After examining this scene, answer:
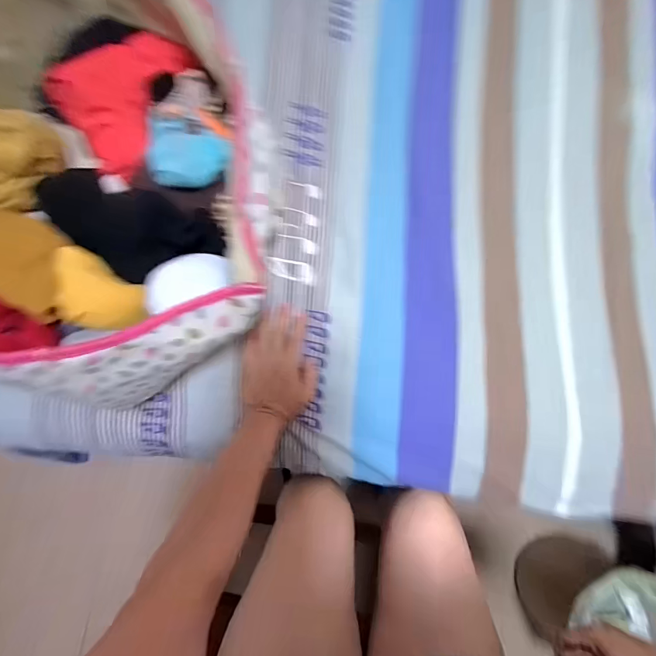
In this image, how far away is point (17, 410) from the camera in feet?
1.440

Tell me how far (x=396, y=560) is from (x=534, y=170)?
2.017ft

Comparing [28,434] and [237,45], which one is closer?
[28,434]

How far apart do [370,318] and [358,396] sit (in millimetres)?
102

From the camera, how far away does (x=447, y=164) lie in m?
0.544

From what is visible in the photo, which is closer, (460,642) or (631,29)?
(460,642)

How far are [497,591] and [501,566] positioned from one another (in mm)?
61

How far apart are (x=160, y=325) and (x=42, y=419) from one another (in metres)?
0.293

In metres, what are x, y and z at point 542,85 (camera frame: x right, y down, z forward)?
(0.343, -0.386, 0.591)

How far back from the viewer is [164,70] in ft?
1.367

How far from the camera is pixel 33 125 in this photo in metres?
0.352

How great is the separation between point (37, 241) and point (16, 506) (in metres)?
1.061

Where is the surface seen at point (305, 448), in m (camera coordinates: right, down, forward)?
(-0.030, 0.159, 0.488)

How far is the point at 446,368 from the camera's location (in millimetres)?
492

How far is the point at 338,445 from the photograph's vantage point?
1.586 ft

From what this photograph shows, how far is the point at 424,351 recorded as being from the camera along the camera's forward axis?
1.617 feet

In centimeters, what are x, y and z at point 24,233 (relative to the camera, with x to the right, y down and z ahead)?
(-29.5, -9.2, 36.0)

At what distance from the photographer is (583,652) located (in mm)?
419

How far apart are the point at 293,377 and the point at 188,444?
0.156 meters

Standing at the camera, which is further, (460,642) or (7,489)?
(7,489)

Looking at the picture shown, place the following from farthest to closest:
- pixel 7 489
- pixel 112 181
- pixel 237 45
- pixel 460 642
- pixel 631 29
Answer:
pixel 7 489 → pixel 631 29 → pixel 237 45 → pixel 460 642 → pixel 112 181

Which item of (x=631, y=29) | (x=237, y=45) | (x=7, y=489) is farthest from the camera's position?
(x=7, y=489)

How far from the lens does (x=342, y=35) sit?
57.5 centimetres
